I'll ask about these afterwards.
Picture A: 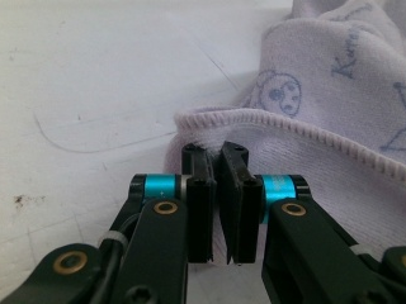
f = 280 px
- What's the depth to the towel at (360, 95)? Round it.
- Approx. 13 cm.
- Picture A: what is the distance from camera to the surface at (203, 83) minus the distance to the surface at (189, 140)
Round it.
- Approx. 10 cm.
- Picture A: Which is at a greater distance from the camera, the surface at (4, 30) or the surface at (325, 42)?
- The surface at (4, 30).
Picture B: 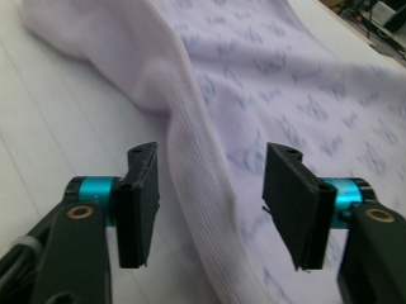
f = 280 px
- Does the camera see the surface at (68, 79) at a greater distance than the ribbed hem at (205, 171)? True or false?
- True.
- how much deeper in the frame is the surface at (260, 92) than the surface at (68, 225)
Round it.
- Approx. 16 cm.
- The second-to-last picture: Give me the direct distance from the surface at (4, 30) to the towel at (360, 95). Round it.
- Approx. 24 cm.
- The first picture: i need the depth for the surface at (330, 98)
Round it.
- Approx. 14 cm.
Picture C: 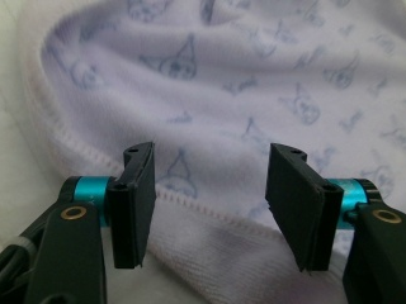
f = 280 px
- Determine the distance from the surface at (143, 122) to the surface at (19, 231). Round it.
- Approx. 6 cm.
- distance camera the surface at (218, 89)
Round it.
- Approx. 15 cm.
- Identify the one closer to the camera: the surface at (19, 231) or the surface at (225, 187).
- The surface at (19, 231).
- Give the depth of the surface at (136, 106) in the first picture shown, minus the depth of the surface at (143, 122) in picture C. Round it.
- 7 cm.
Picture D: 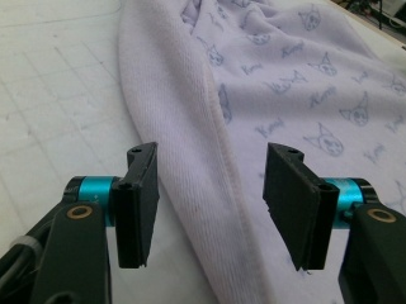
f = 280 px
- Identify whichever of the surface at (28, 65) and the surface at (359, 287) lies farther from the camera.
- The surface at (28, 65).
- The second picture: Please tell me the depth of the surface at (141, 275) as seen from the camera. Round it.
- Approx. 11 cm.
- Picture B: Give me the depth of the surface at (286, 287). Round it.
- Approx. 12 cm.
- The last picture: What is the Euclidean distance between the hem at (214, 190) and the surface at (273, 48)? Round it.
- Approx. 18 cm.
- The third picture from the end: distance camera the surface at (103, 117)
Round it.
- Approx. 15 cm.
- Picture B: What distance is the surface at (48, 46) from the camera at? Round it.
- Approx. 16 cm.
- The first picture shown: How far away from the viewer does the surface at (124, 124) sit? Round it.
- Approx. 17 cm.
